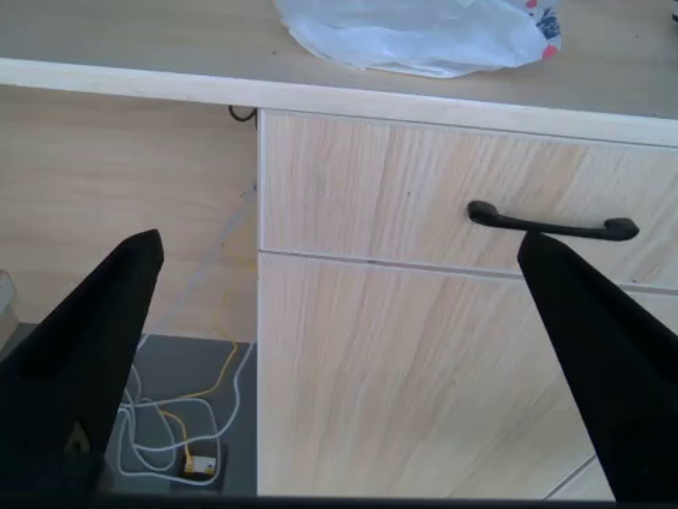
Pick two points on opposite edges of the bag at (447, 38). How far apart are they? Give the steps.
True size ≈ 18.4 cm
Endpoints: (295, 38), (560, 38)
Apparent size = 560 - 295 = 265 px
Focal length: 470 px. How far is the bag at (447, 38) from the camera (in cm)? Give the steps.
Distance = focal length · true size / apparent size = 470 · 18.4 / 265 = 32.6 cm
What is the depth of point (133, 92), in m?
0.307
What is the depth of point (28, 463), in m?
0.064
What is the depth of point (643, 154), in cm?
32.1
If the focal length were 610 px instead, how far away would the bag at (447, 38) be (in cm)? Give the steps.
Distance = focal length · true size / apparent size = 610 · 18.4 / 265 = 42.4 cm
